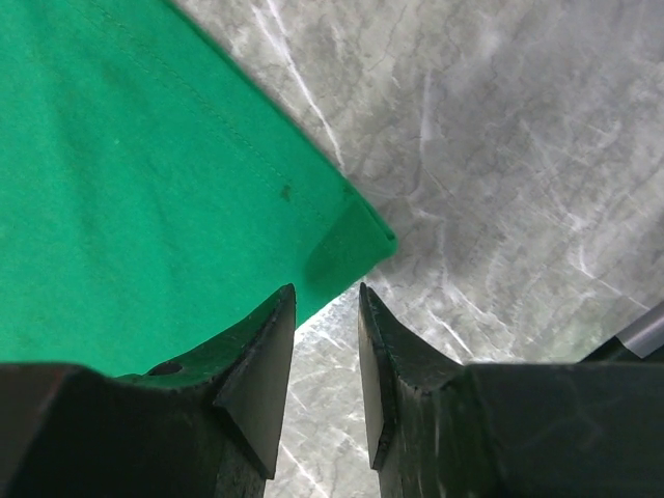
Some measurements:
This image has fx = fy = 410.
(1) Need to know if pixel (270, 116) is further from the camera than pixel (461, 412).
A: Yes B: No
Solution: A: Yes
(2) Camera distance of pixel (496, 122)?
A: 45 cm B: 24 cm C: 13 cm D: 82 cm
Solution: C: 13 cm
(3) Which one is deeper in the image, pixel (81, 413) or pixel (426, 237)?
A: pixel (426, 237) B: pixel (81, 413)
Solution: A: pixel (426, 237)
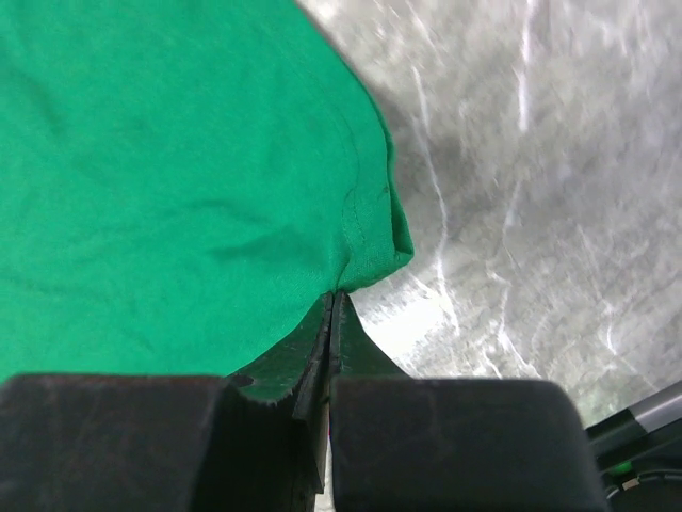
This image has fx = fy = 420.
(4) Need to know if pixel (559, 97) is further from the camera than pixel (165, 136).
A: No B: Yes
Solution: A: No
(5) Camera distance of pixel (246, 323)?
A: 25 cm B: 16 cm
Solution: A: 25 cm
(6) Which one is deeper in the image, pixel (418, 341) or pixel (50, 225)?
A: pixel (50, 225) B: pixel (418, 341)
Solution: A: pixel (50, 225)
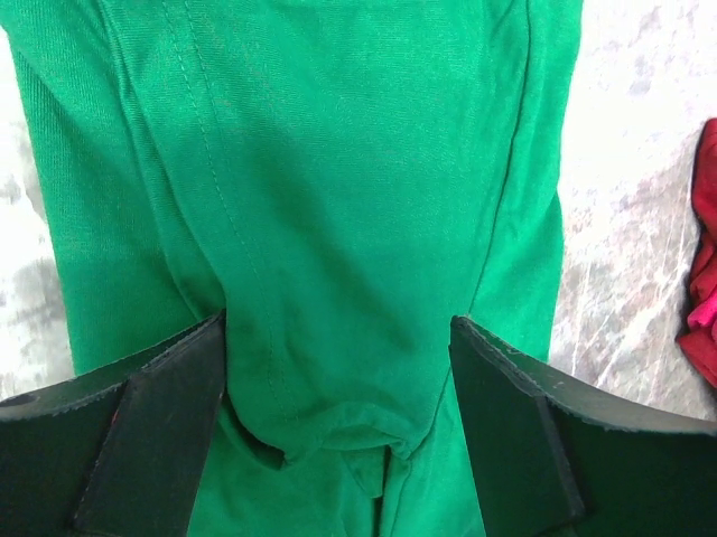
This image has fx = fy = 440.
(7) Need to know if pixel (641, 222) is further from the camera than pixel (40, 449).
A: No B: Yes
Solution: B: Yes
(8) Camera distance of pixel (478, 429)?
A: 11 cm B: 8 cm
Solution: A: 11 cm
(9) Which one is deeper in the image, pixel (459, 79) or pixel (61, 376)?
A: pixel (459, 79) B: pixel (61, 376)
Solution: A: pixel (459, 79)
